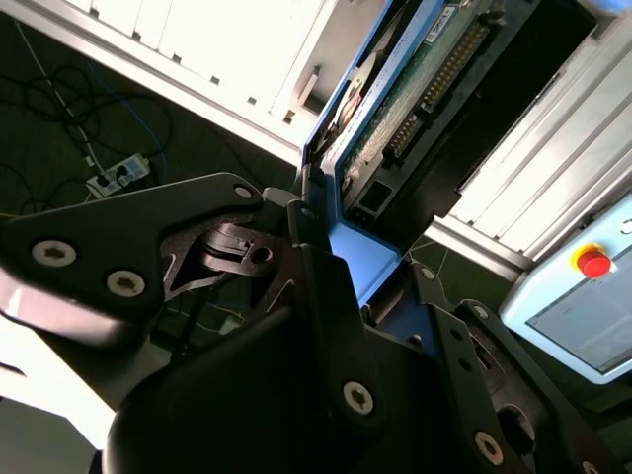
Input: Next: the spot at pixel (501, 286) or the spot at pixel (504, 370), which is closer to the camera?
Output: the spot at pixel (504, 370)
Input: Is the spot at pixel (199, 30) further back in the scene than the disk at (415, 110)? Reply YES or NO.
Output: YES
Input: Can you tell me whether the spot at pixel (443, 137) or the spot at pixel (379, 425) is closer to the camera?
Output: the spot at pixel (379, 425)
Input: Please tell me the depth of the spot at pixel (484, 334) as seen from the camera. Measure in cm.
Output: approx. 11.4 centimeters
Input: How far off is the spot at pixel (434, 286) from whoever took this picture? Measure in cm.
Output: approx. 12.3 centimeters
Input: What is the Euclidean distance between the spot at pixel (443, 137) and the disk at (415, 110)? Measure in cm.
Output: approx. 1.2 centimeters
Input: What is the true 3D distance from the spot at pixel (484, 334) to the spot at pixel (199, 30)? Measure in cm.
Output: approx. 36.3 centimeters
Input: Find the distance between the spot at pixel (379, 425) and the spot at pixel (434, 286). Measure in cm.
Output: approx. 6.8 centimeters
